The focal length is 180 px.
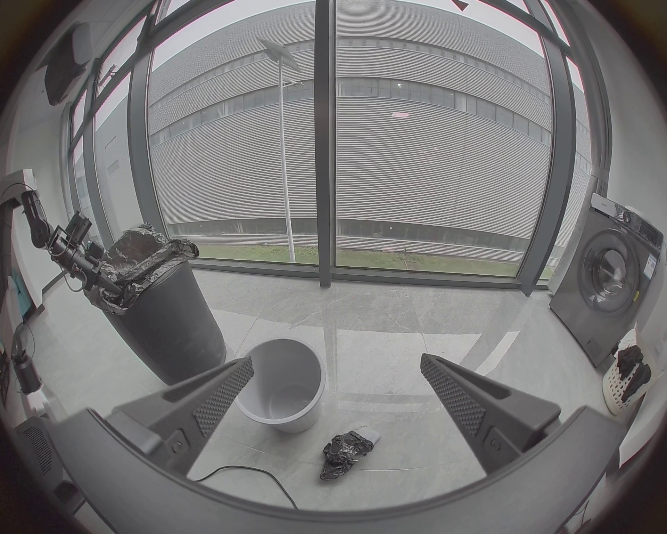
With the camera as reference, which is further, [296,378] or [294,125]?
[294,125]

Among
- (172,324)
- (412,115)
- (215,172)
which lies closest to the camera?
(172,324)

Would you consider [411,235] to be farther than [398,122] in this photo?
Yes

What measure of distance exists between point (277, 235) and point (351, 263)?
47.9 cm

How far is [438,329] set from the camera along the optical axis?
71.7 cm

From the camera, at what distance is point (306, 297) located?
93.2 cm

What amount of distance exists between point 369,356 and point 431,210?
768 millimetres

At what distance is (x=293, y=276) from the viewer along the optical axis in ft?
3.610

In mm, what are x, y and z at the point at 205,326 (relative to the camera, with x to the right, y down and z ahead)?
(-444, 203, 526)

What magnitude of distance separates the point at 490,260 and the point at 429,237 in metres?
0.468

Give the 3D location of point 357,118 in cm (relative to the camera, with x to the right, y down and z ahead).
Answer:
(11.1, -69.2, 68.7)

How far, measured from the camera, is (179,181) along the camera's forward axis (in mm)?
929

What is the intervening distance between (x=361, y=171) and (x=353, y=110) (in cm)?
30.0

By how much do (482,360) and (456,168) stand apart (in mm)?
881

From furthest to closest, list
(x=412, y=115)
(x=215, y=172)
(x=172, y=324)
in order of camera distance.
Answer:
1. (x=215, y=172)
2. (x=412, y=115)
3. (x=172, y=324)

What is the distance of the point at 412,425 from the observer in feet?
1.373

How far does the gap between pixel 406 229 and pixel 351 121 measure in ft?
1.999

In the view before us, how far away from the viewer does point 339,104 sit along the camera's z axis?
66.1 cm

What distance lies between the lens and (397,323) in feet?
2.519

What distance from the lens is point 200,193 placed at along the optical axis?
0.967 metres

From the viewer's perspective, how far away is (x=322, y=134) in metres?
0.667

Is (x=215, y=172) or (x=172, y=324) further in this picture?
(x=215, y=172)

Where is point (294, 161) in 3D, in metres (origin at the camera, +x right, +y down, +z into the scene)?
(-0.202, -0.544, 0.831)
